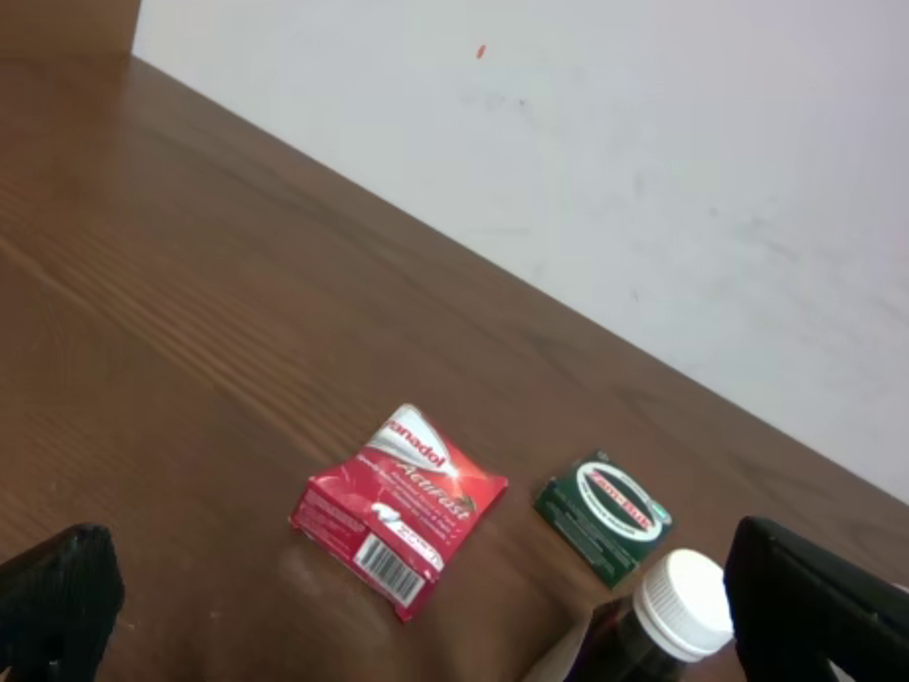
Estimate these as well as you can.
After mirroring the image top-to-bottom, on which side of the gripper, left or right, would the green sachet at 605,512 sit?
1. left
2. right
2
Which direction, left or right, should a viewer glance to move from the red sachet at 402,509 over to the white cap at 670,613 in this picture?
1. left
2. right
2
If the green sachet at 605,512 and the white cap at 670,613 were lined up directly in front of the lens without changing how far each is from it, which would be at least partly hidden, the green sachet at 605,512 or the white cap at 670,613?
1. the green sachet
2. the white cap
1
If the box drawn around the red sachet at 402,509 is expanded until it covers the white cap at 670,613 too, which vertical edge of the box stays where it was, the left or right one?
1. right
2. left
2
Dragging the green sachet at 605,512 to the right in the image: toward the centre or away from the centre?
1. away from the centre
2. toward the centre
1
